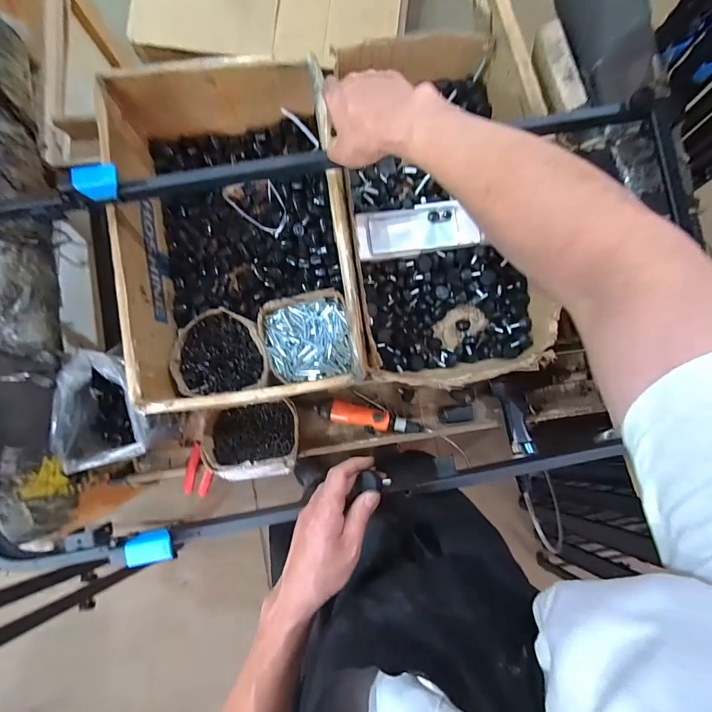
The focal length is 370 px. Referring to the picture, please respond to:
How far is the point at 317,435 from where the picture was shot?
731 mm

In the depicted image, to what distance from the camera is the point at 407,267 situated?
0.676m

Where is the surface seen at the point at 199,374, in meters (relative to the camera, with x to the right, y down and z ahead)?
(-0.275, 0.032, 0.641)

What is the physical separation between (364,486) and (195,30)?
6.231 feet

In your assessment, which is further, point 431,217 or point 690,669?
point 431,217

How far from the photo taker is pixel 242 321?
64.1cm

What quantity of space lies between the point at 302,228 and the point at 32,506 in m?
0.601

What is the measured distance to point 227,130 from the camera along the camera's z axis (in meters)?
0.694

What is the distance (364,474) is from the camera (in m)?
0.435

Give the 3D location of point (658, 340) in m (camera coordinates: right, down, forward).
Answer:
(0.169, -0.009, 0.205)

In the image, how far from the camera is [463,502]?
2.371 ft

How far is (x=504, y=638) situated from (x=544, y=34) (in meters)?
0.892

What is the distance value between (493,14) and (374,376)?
25.34 inches

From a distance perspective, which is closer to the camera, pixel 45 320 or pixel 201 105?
pixel 45 320

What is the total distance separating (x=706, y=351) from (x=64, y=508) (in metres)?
0.776

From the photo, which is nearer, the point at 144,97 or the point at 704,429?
the point at 704,429

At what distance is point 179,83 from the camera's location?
57.6 centimetres

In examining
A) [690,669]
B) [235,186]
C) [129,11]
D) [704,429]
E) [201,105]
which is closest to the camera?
[690,669]

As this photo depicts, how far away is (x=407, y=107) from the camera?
1.106 feet

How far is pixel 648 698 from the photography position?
0.150 metres

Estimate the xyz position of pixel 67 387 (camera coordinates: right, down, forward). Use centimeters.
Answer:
(-43.1, 4.6, 54.7)

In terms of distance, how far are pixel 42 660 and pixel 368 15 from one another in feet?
8.503

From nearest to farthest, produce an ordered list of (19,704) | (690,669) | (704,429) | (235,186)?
(690,669), (704,429), (235,186), (19,704)
